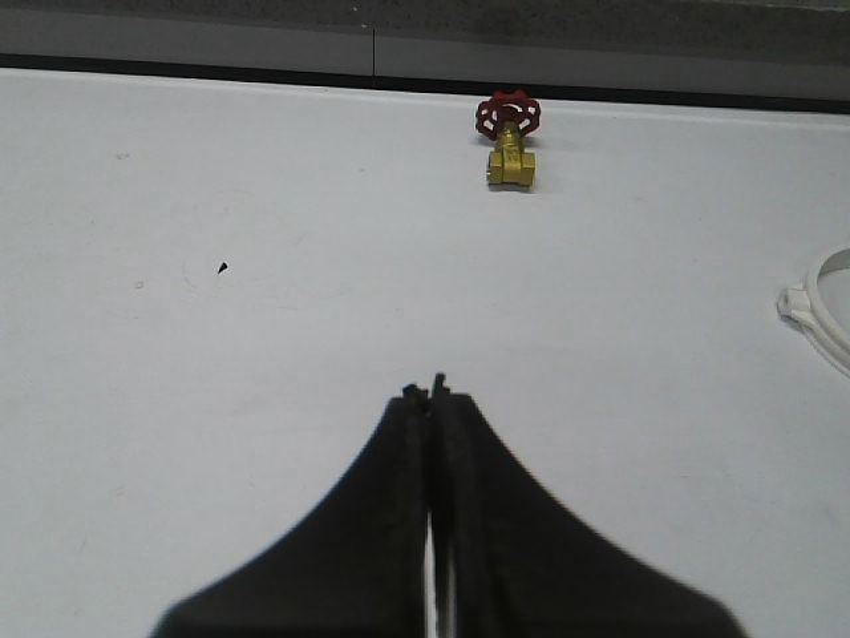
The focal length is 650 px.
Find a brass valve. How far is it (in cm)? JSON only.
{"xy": [509, 116], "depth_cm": 51.4}
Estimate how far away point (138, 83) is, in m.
0.568
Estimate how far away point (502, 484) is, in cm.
8.7
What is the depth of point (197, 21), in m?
0.548
